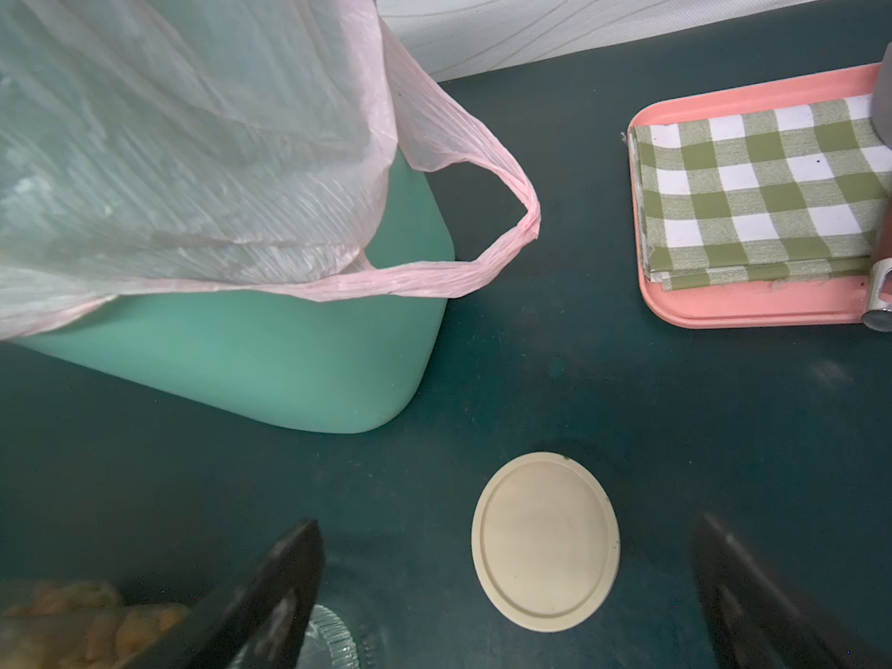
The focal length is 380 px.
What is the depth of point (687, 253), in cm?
26.8
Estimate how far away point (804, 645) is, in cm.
6.1
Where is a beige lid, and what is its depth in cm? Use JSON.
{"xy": [544, 543], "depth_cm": 20.3}
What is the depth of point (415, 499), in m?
0.247
